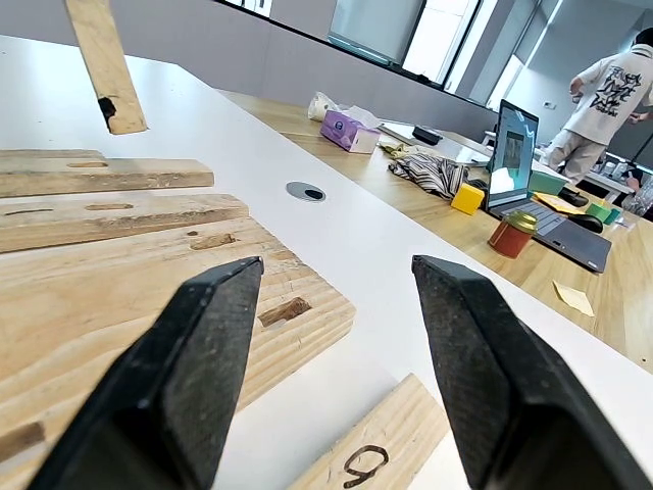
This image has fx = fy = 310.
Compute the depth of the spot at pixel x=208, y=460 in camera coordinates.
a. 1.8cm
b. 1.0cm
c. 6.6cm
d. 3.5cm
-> c
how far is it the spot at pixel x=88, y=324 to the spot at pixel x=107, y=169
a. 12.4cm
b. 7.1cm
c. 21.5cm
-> c
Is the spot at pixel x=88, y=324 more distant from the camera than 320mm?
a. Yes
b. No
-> b
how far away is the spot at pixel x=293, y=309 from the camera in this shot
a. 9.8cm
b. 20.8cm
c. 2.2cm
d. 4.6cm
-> b
